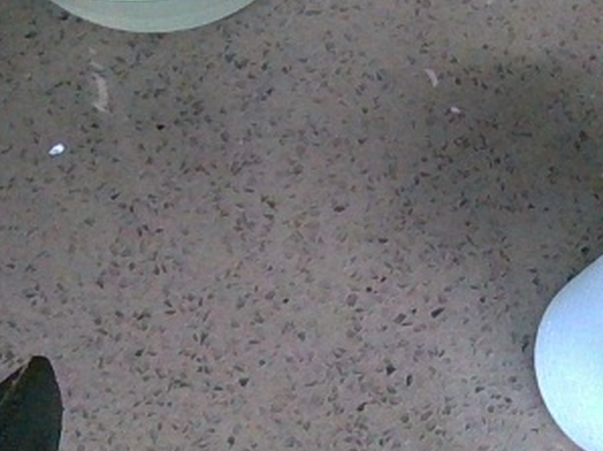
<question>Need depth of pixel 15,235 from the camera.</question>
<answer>9.0 inches</answer>
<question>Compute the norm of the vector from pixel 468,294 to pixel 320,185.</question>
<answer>2.1 inches</answer>
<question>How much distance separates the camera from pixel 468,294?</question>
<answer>9.3 inches</answer>
